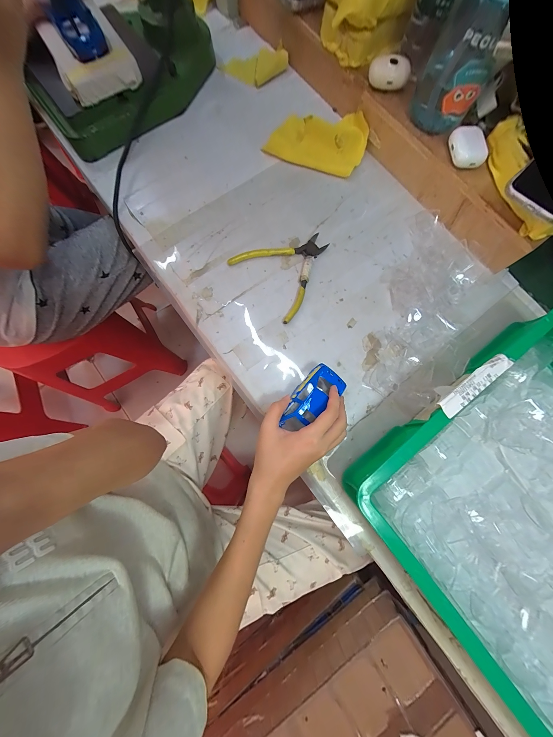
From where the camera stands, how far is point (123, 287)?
561mm

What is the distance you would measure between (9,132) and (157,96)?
25.6 cm

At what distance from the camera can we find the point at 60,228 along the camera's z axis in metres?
0.591

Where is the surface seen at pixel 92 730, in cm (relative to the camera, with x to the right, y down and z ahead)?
(-12.7, 25.0, 17.0)

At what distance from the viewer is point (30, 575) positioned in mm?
191

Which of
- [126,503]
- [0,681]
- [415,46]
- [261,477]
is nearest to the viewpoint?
[0,681]

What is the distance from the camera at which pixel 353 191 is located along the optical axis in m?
0.422

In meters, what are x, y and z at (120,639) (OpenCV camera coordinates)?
(-0.137, 0.238, 0.217)

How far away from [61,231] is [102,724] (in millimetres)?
816

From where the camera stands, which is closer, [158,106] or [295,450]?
[295,450]

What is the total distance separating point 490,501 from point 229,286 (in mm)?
449

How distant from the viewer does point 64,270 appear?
48.2 centimetres

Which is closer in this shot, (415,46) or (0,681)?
(0,681)

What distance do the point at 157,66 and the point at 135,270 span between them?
337 mm

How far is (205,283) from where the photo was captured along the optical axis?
14.75 inches

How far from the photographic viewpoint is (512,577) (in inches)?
11.18

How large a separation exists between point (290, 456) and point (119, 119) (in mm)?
585

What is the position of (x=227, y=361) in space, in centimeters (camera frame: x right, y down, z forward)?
(-7.0, -1.0, 35.6)

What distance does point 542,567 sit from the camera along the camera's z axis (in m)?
0.291

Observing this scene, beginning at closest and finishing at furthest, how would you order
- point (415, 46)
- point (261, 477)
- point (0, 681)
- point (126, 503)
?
point (0, 681) < point (261, 477) < point (126, 503) < point (415, 46)

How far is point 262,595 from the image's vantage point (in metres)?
0.446

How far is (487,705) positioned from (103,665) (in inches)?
16.50

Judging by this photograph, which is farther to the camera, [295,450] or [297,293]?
[297,293]
